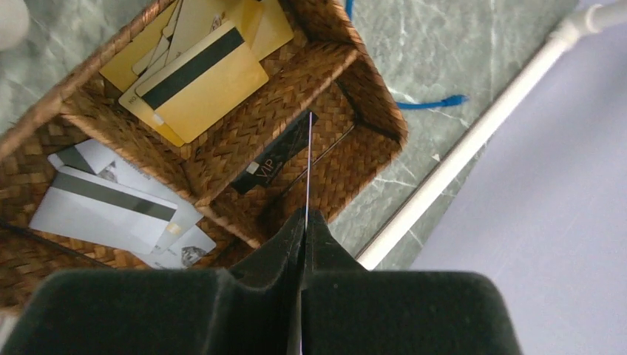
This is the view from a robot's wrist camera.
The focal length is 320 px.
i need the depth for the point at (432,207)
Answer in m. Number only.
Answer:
0.470
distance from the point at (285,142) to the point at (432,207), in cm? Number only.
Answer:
27.1
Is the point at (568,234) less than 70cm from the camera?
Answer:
yes
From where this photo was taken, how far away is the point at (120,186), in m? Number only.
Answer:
0.246
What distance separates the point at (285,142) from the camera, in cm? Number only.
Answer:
30.2
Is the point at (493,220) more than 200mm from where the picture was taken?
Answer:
yes
